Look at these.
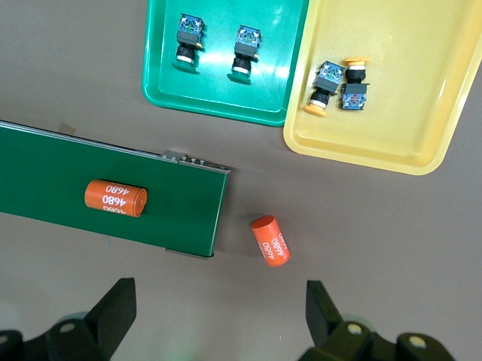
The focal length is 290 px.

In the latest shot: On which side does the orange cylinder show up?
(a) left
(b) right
(a) left
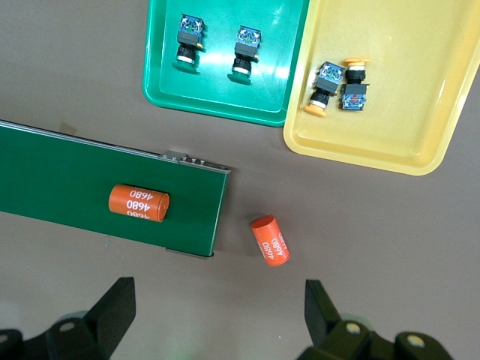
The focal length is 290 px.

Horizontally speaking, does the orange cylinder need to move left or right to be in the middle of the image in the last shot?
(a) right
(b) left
(a) right
